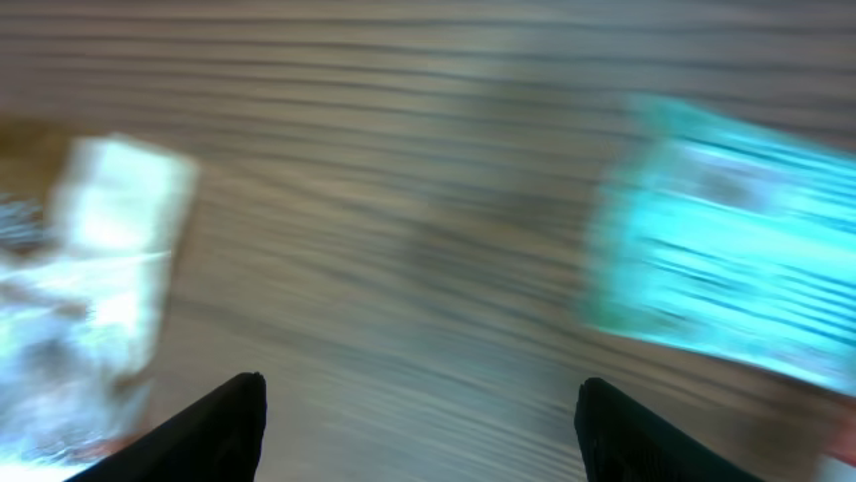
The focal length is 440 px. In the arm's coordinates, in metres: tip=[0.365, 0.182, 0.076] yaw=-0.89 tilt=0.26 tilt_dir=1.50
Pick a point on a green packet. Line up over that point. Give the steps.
Green packet: at (736, 268)
Where the gripper would land: (464, 276)
Offset right in the picture ≈ 0.086 m
Offset up in the picture ≈ 0.017 m
Picture right, in the arm's axes = (cos(yaw), sin(yaw)) = (cos(-0.89), sin(-0.89)) = (0.629, -0.777)
Picture up, in the arm's axes = (-sin(yaw), cos(yaw)) = (0.777, 0.629)
Move = offset right × picture right + offset up × picture up = 0.086 × (0.629, -0.777) + 0.017 × (0.777, 0.629) = (0.067, -0.056) m
New position = tip + move = (0.365, 0.182) + (0.067, -0.056) = (0.432, 0.126) m
Distance to move = √(0.067² + (-0.056)²) = 0.087 m
Lined up before moving (within 0.02 m)? 0.087 ≥ 0.02, so no
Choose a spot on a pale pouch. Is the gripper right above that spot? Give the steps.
Pale pouch: at (94, 255)
Where the gripper would land: (464, 276)
Offset right in the picture ≈ -0.160 m
Offset up in the picture ≈ 0.003 m
Picture right, in the arm's axes = (cos(yaw), sin(yaw)) = (cos(-0.89), sin(-0.89)) = (0.629, -0.777)
Picture up, in the arm's axes = (-sin(yaw), cos(yaw)) = (0.777, 0.629)
Move = offset right × picture right + offset up × picture up = -0.160 × (0.629, -0.777) + 0.003 × (0.777, 0.629) = (-0.098, 0.126) m
New position = tip + move = (0.365, 0.182) + (-0.098, 0.126) = (0.267, 0.308) m
Distance to move = √((-0.098)² + 0.126²) = 0.160 m
Lined up (within 0.02 m)? 0.160 ≥ 0.02, so no
